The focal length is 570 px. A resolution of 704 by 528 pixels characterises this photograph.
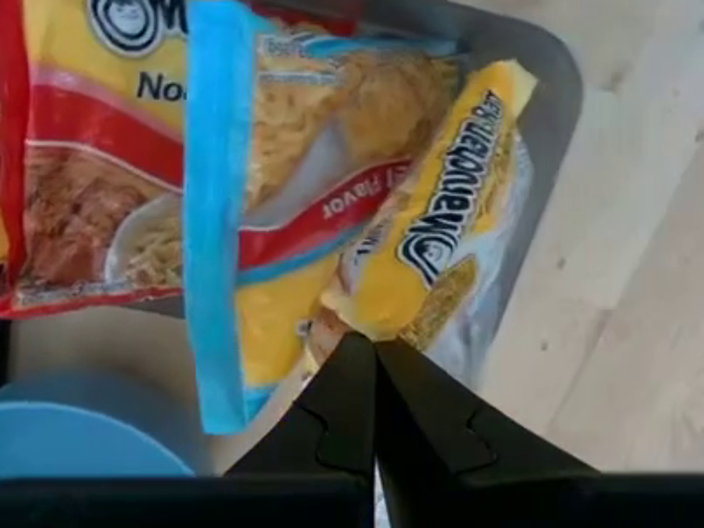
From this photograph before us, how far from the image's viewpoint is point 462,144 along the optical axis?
13.5cm

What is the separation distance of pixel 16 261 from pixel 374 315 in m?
0.11

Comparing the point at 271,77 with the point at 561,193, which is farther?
the point at 561,193

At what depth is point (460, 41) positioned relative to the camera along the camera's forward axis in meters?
0.24

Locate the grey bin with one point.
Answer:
[544,81]

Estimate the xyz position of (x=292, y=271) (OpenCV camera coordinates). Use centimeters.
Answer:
(-1.6, 0.2, 15.4)

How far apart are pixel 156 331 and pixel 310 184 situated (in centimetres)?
16.4

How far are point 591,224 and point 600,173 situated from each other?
26 millimetres

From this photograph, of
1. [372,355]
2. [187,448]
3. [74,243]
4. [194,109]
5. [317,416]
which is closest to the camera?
[317,416]

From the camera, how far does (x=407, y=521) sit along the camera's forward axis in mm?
80

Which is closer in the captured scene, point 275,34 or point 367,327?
point 367,327

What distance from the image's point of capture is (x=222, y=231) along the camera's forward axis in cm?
14.5

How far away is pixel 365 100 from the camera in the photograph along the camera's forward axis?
0.519ft

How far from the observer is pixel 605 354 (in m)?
0.32

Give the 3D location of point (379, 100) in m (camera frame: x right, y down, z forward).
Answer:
(0.008, -0.046, 0.161)

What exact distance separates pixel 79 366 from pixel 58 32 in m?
0.19

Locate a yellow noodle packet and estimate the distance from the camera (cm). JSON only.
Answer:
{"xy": [437, 238], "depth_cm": 12.5}

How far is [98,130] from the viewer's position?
15.8 cm

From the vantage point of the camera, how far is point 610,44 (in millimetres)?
258
